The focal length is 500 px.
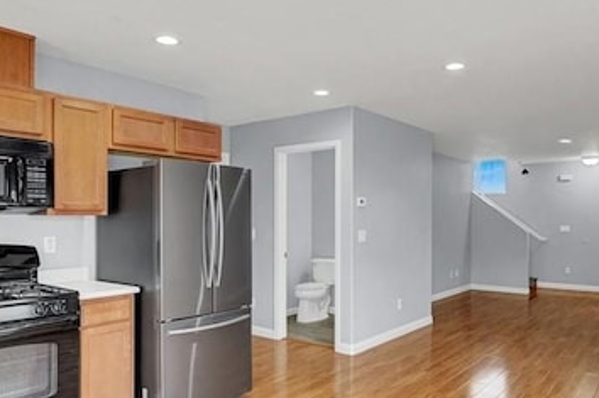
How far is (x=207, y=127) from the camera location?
4202 millimetres

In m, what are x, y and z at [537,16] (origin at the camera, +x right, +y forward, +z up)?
(1.34, 2.77, 1.02)

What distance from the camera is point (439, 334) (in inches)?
229

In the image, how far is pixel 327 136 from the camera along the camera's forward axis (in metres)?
5.28

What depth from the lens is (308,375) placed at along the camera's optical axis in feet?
14.4

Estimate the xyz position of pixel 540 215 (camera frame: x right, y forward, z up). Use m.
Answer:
(4.74, 9.54, -0.34)

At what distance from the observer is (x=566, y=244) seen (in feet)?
30.2

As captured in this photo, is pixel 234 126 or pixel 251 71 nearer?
pixel 251 71

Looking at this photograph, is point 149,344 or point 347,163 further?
point 347,163

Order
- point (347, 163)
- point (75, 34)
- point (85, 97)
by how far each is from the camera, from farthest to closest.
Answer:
point (347, 163), point (85, 97), point (75, 34)

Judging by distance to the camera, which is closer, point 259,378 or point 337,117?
point 259,378

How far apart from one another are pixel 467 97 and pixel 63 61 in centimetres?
338

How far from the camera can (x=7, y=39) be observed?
3.23 m

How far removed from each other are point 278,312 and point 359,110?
2405 mm

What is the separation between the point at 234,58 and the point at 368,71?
1.03 metres

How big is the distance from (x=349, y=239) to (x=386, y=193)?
2.74 feet

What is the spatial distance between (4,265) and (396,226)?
12.7 feet

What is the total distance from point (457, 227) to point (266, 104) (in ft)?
17.7

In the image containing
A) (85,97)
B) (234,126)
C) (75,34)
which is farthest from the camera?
(234,126)

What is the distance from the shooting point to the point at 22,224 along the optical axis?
11.4 ft

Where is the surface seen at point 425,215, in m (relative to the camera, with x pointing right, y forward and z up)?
(1.63, 6.35, -0.22)

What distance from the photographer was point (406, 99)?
4.78 metres

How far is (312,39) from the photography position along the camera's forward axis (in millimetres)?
3272
